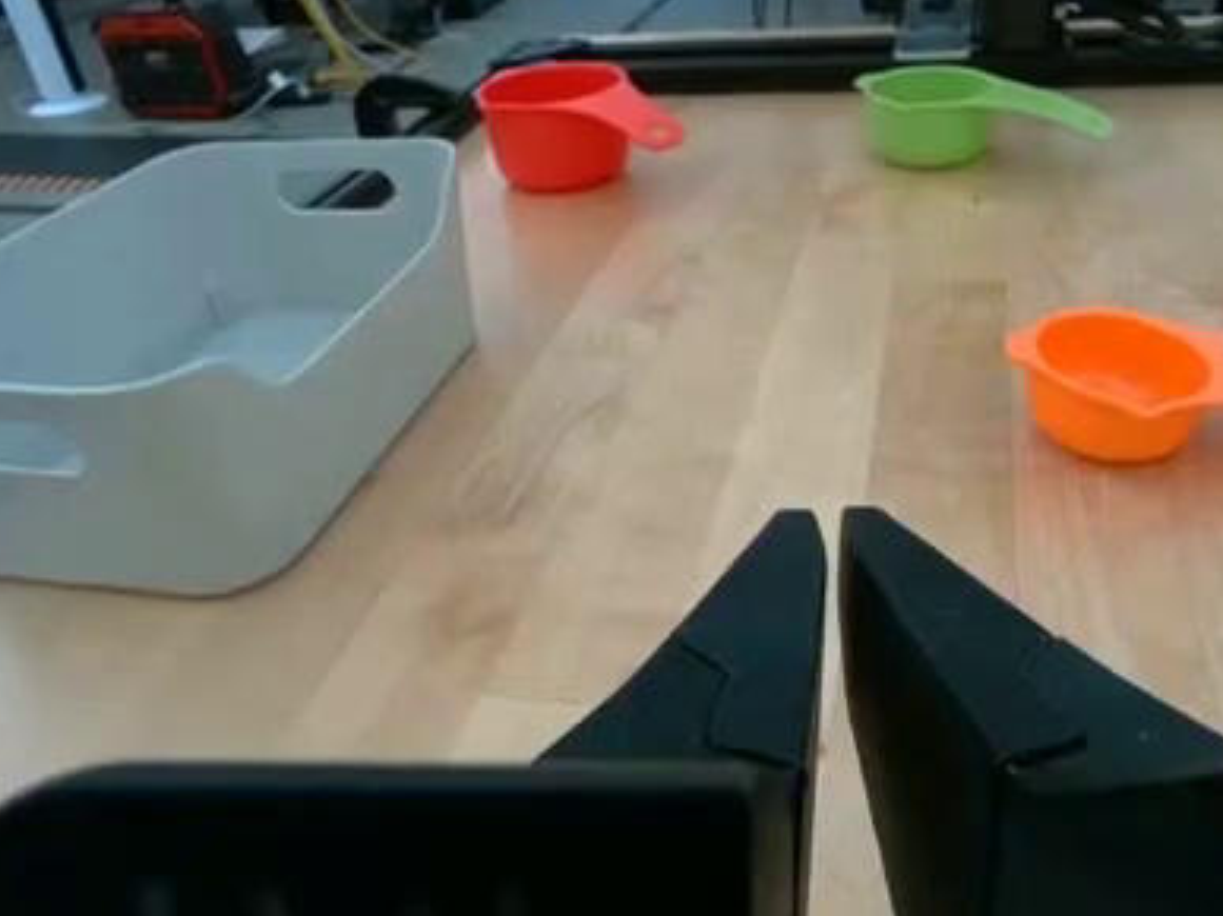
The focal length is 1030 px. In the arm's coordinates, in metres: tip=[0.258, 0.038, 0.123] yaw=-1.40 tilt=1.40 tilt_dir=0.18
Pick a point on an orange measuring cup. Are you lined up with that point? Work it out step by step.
Orange measuring cup: pixel (1129, 371)
Spot straight below the gripper: below the image
Error right in the image ≈ 0.114 m
Error up in the image ≈ 0.221 m
Image right, in the arm's axes = (cos(yaw), sin(yaw)) = (cos(-1.40), sin(-1.40)) = (0.170, -0.985)
Image up, in the arm's axes = (-sin(yaw), cos(yaw)) = (0.985, 0.170)
Move = error right × image right + error up × image up = 0.114 × (0.170, -0.985) + 0.221 × (0.985, 0.170) = (0.237, -0.075) m
New position = tip + move = (0.258, 0.038) + (0.237, -0.075) = (0.495, -0.037) m
Length of the move = √(0.237² + (-0.075)²) = 0.249 m
Lined up (within 0.02 m)? 0.249 ≥ 0.02, so no
